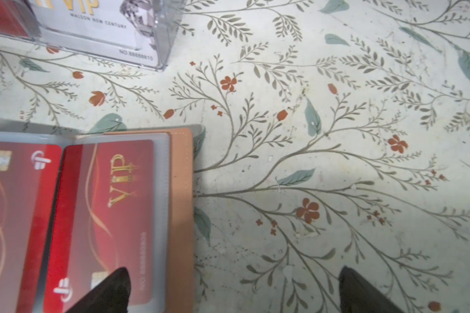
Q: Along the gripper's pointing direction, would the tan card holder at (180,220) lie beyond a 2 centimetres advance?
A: Yes
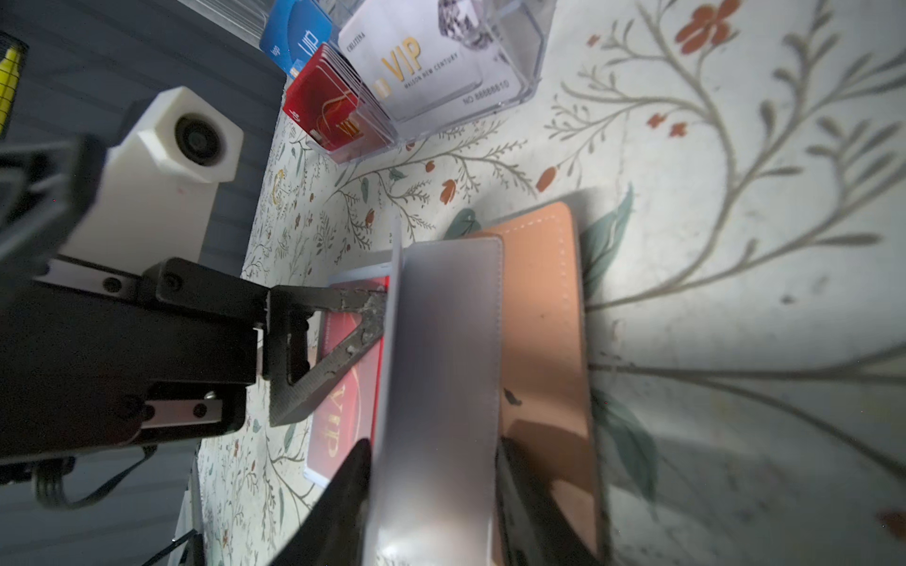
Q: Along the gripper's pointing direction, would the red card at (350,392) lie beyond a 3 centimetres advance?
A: Yes
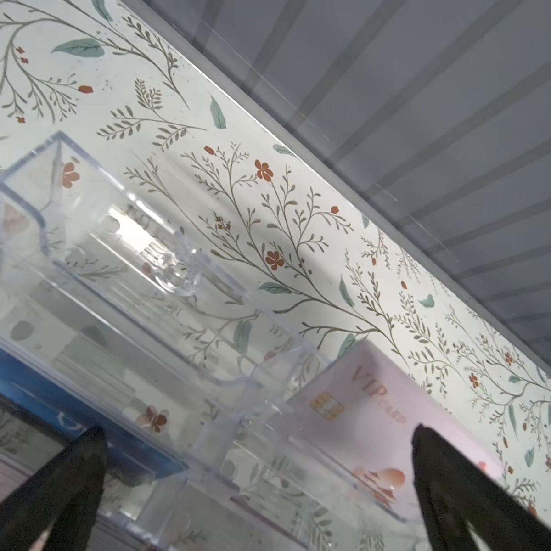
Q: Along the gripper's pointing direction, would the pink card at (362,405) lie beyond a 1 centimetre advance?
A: Yes
